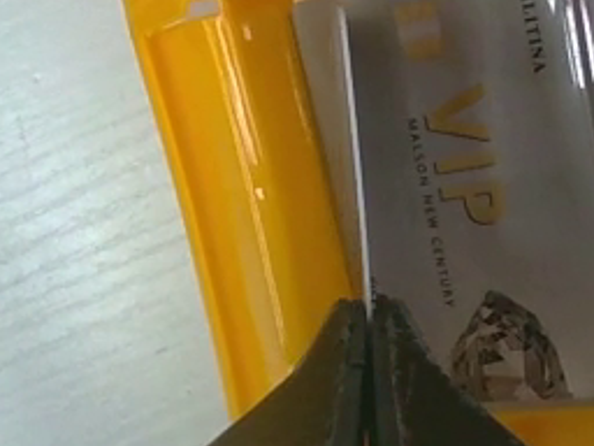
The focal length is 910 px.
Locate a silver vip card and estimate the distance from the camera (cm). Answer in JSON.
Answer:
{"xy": [481, 210], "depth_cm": 17.5}

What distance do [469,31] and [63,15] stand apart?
3.47 inches

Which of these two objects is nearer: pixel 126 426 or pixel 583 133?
pixel 583 133

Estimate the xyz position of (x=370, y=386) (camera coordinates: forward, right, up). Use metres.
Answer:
(0.107, 0.009, -0.019)

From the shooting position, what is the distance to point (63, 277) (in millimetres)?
208

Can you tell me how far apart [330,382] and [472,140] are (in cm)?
8.0

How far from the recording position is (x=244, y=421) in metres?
0.096

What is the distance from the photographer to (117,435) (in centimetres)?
21.2

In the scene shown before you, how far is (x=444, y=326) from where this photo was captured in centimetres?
18.2

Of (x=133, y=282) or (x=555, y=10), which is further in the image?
(x=133, y=282)

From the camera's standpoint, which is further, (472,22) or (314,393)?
(472,22)

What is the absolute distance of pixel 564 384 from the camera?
0.177m

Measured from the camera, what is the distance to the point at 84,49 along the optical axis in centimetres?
20.0

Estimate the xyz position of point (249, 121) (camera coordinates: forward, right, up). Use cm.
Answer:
(15.2, -0.8, 1.7)

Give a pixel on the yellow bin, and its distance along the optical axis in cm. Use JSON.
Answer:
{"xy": [216, 184], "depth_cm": 16.0}

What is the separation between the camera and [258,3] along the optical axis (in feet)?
0.514

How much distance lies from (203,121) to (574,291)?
0.078m

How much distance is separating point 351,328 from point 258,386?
0.041m

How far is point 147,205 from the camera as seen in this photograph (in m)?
0.203
